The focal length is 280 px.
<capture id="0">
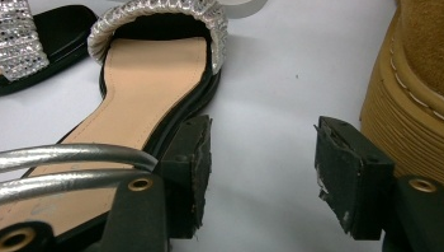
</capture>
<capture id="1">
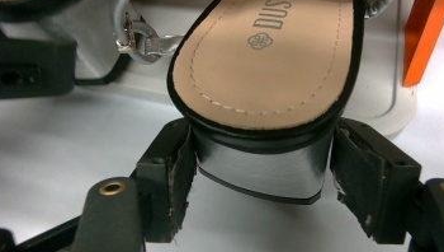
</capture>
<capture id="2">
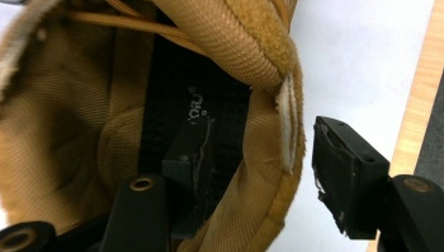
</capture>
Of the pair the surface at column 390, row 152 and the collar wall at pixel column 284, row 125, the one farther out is the surface at column 390, row 152.
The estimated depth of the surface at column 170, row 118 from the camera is 18.1 cm.
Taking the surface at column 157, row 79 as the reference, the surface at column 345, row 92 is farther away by 3.6 cm.
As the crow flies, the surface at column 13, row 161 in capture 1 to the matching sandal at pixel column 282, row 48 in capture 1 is 16.4 cm.
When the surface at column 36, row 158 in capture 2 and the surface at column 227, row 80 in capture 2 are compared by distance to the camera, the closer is the surface at column 36, row 158 in capture 2.
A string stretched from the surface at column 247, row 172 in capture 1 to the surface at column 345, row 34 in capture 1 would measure 4.9 cm.
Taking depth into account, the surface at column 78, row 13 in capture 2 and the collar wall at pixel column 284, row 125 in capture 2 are 9.5 cm apart.
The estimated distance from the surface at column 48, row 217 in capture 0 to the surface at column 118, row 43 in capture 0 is 15.7 cm.
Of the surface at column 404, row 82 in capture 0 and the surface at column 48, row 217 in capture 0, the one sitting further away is the surface at column 404, row 82 in capture 0.
